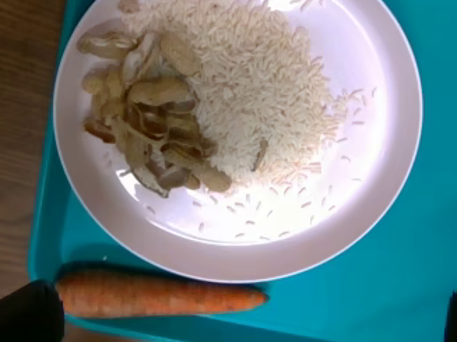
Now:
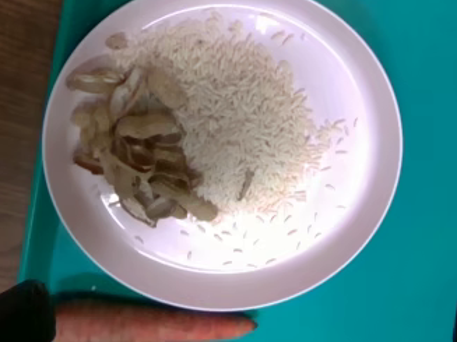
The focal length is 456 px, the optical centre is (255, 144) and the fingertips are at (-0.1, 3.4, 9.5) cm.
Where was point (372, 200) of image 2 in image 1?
[388, 173]
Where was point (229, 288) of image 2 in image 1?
[241, 260]
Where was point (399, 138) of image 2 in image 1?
[418, 110]
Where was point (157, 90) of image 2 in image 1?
[170, 55]
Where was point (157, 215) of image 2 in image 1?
[169, 185]
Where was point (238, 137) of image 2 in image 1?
[253, 106]
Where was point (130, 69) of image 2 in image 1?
[143, 33]
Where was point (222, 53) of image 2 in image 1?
[238, 18]
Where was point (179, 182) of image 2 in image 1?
[192, 150]
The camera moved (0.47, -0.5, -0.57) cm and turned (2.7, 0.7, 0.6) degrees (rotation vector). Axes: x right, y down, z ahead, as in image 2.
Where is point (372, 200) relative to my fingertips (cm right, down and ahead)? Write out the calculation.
In image 1: (388, 173)
Lens distortion: small
With the camera's turn undone = (388, 173) rotated by (-2.7, -0.7, -0.6) degrees = (383, 193)
Shift in x = 383 - 372 = 11 px
Pixels from centre = 383 - 255 = 128 px
Depth = (focal length * move right - pixels from centre * move ahead) / shift = (456 * 0.47 - 128 * (-0.57)) / 11 = (214.32 - (-72.96)) / 11 = 287.28 / 11 = 26.1 cm
Right of the camera = (x - centre x) * depth / focal length = (372 - 255) * 26.1 / 456 = 6.7 cm
Down from the camera = (y - centre y) * depth / focal length = (200 - 144) * 26.1 / 456 = 3.2 cm
From the fingertips = (right, down, depth) - fingertips = (6.7, 3.2, 26.1) - (-0.1, 3.4, 9.5) = (6.8, -0.2, 16.6) cm
If I closed now, would that point be between the fingertips? no
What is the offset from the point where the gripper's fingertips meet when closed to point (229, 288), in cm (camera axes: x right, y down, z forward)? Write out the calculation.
In image 1: (241, 260)
Lens distortion: small
With the camera's turn undone = (241, 260) rotated by (-2.7, -0.7, -0.6) degrees = (237, 283)
Shift in x = 237 - 229 = 8 px, too small to triangulate
Depth by eye ~ 27.5 cm
Right of the camera = (x - centre x) * depth / focal length = (229 - 255) * 27.5 / 456 = -1.6 cm
Down from the camera = (y - centre y) * depth / focal length = (288 - 144) * 27.5 / 456 = 8.7 cm
From the fingertips = (right, down, depth) - fingertips = (-1.6, 8.7, 27.5) - (-0.1, 3.4, 9.5) = (-1.5, 5.3, 18.0) cm
If I closed now, would that point be between the fingertips? no
